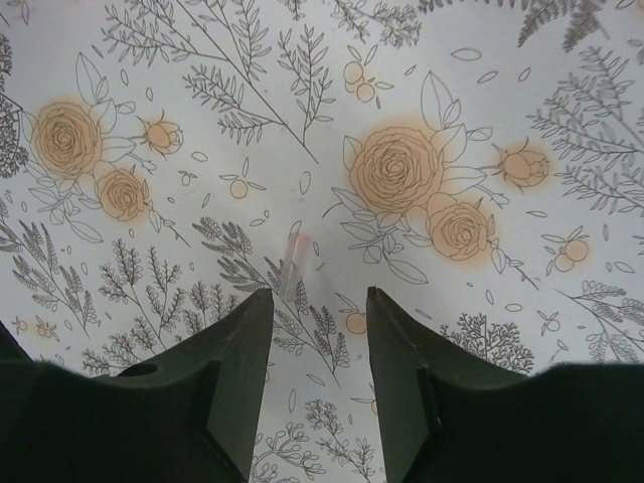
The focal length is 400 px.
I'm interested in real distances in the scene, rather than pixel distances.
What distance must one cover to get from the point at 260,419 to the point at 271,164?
5.44 inches

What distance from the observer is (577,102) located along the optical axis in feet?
0.550

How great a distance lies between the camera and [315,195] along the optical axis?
192 millimetres

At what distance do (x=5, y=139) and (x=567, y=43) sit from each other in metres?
0.280

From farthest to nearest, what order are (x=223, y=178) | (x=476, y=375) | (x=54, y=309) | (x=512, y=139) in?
(x=54, y=309), (x=223, y=178), (x=512, y=139), (x=476, y=375)

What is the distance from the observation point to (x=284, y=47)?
0.182m

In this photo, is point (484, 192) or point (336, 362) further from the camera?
point (336, 362)

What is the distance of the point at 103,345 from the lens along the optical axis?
0.739 feet

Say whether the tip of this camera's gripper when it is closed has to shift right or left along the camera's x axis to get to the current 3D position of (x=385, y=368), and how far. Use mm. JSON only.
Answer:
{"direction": "right", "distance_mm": 18}

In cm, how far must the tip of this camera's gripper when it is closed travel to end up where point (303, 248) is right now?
5.2

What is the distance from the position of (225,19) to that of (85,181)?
0.366 ft

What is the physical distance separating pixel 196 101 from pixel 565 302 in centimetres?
20.0

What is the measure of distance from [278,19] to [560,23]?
12.2cm

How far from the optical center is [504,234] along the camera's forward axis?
181 millimetres

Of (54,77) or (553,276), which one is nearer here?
(553,276)

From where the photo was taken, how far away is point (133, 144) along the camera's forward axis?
0.201m

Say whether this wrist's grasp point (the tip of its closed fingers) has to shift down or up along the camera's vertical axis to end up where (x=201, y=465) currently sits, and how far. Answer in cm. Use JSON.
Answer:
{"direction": "down", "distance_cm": 2.0}

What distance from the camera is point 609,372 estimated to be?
0.110 ft

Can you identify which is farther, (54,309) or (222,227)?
(54,309)

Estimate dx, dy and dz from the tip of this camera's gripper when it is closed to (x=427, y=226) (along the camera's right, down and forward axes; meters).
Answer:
(0.051, -0.028, 0.037)

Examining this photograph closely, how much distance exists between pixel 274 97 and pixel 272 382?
14.7 cm

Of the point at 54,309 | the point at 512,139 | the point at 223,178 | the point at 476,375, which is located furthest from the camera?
the point at 54,309

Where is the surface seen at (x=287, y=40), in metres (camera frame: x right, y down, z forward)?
(-0.016, -0.095, 0.181)

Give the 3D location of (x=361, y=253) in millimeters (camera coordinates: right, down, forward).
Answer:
(19, 3, 193)

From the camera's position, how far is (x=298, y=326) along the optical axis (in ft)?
0.672

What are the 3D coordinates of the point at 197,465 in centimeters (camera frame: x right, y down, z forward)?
(-2.2, 3.8, 6.8)

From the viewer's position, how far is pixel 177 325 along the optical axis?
215 mm
